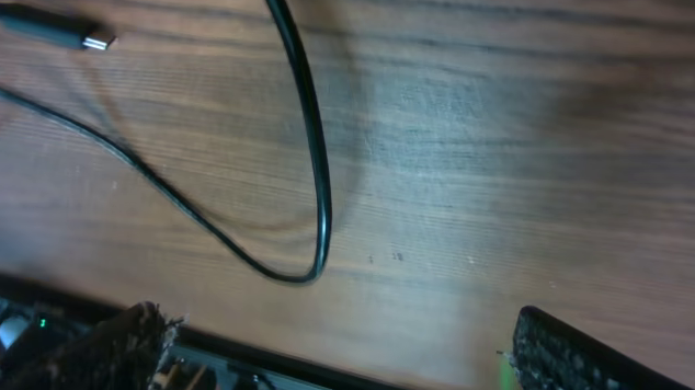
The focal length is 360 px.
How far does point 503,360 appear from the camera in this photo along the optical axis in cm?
23.7

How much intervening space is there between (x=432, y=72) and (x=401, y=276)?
0.393ft

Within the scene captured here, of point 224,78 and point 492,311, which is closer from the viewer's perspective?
point 224,78

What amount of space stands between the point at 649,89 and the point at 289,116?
109 millimetres

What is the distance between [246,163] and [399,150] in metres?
0.071

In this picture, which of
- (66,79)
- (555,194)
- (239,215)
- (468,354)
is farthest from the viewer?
(468,354)

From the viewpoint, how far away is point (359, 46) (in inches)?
4.17

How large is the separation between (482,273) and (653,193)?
76mm

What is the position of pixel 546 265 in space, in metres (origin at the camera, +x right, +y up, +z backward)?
(0.087, -0.031, -0.155)

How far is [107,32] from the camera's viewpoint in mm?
127

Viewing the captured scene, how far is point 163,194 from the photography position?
198 millimetres

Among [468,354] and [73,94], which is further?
[468,354]

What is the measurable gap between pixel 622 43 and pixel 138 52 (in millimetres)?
152

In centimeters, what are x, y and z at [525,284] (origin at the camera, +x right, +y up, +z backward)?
(8.5, -4.2, -16.9)

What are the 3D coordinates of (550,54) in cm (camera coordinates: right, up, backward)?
(5.4, 3.7, -9.3)

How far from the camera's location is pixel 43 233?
1.001ft

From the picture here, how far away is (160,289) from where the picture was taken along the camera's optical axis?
327mm

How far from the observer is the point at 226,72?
126 mm

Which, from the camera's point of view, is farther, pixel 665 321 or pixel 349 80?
pixel 665 321

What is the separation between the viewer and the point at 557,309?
17.7 cm

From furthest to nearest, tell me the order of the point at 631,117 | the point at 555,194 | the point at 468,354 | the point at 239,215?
the point at 468,354 → the point at 239,215 → the point at 555,194 → the point at 631,117

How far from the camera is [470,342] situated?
0.754 feet

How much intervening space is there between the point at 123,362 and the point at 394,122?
0.327 feet
